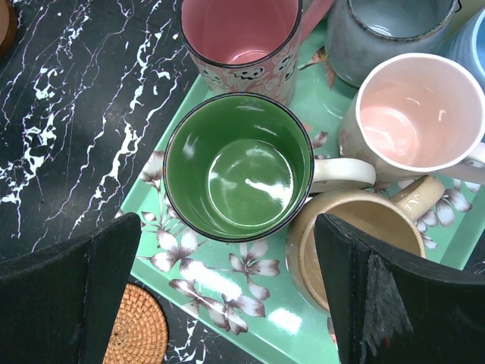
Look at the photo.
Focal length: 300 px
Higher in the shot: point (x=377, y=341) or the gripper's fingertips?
the gripper's fingertips

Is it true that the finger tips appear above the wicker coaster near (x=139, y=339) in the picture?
yes

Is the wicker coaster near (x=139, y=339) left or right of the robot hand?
left

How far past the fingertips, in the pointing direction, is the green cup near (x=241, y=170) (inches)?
4.6 in

